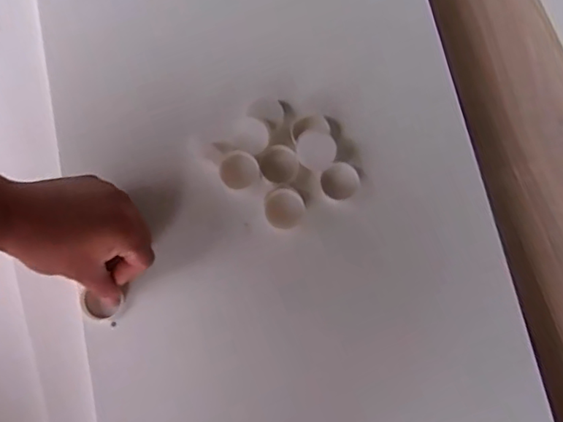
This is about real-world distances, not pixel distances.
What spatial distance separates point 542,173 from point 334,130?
0.829 ft

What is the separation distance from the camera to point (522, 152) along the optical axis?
24.20 inches

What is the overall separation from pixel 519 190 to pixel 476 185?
60 mm

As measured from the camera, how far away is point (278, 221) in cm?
50.3

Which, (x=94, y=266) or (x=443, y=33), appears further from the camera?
(x=443, y=33)

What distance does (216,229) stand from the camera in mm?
513

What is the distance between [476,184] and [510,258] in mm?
91

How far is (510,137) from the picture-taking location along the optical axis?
0.618m

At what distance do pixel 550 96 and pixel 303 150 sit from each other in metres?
0.311

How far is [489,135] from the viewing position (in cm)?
61.9

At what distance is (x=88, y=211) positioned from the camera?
44.4 centimetres

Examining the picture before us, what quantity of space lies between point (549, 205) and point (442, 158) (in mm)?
130

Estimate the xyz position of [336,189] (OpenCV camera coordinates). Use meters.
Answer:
(0.052, -0.021, 0.523)

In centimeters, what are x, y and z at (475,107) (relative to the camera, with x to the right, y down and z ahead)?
(21.8, -11.6, 62.6)

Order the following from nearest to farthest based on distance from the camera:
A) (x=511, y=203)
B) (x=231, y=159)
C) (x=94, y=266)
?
(x=94, y=266), (x=231, y=159), (x=511, y=203)

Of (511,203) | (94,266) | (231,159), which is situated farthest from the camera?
(511,203)

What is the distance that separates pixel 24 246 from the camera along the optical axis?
1.397ft

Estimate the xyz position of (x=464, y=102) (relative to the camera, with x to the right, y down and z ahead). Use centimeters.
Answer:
(20.7, -12.3, 62.9)

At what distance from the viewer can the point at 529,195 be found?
60.2cm

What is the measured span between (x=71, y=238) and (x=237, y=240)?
153 millimetres

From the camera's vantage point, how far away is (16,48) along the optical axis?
23.68 inches

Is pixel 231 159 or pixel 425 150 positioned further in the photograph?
pixel 425 150

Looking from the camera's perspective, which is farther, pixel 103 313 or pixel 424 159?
pixel 424 159
